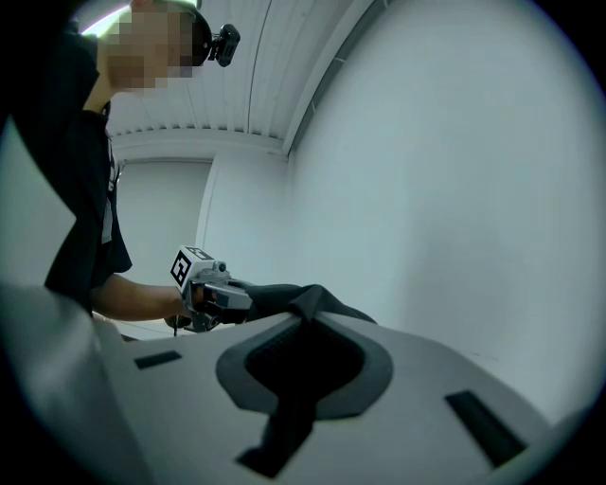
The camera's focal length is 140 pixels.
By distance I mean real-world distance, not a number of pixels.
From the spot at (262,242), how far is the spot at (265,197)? 0.56 metres
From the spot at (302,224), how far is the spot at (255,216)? 0.75 metres
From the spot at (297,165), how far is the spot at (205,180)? 1.25 metres
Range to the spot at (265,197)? 1.69 metres
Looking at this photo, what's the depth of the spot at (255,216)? 1.61 metres
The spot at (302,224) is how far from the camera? 1.16 metres
